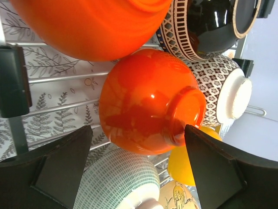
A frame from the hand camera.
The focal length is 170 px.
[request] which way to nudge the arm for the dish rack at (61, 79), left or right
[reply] left
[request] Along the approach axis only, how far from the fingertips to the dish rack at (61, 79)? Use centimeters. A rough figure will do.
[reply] 5
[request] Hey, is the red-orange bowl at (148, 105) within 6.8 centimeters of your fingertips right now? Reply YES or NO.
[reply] YES
